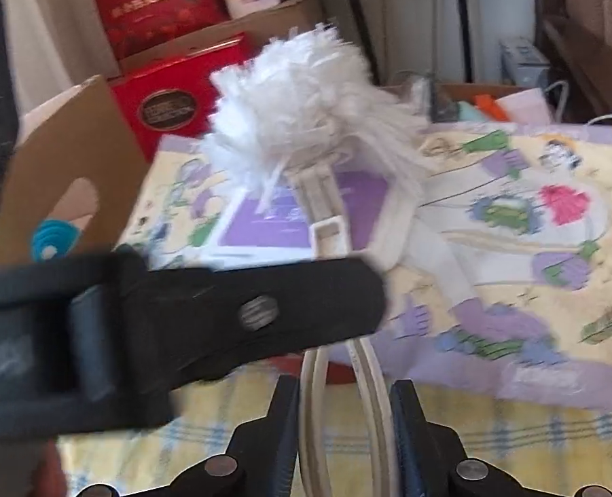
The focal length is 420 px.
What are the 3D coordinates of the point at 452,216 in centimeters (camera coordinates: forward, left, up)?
(17.2, -6.3, 1.5)

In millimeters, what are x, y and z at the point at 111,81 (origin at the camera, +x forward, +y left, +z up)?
(710, 385, 330)

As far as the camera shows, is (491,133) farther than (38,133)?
No

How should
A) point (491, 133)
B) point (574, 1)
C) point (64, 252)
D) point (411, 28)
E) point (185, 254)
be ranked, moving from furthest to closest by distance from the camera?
point (411, 28), point (574, 1), point (64, 252), point (185, 254), point (491, 133)

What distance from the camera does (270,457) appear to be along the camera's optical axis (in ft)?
0.27

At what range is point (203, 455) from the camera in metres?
0.20

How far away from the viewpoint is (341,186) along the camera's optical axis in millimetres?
196

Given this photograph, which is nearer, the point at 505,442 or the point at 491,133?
the point at 505,442

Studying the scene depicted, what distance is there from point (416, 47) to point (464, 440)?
3.341ft

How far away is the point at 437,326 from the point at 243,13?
0.74m

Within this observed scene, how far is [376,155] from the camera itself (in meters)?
0.18

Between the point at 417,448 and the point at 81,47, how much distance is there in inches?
34.25

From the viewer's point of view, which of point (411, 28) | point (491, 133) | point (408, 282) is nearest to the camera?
point (408, 282)

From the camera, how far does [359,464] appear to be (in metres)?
0.18

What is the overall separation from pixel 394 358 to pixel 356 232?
5.6cm

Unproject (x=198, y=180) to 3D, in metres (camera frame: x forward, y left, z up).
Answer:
(0.283, 0.075, 0.047)

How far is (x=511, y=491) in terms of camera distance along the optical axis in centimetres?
6.2

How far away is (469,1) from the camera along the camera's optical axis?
872 millimetres

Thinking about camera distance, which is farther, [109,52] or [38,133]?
[109,52]

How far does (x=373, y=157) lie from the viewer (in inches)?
6.99

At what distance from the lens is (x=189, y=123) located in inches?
28.05

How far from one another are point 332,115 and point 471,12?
1.00 metres

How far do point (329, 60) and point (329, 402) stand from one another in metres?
0.17
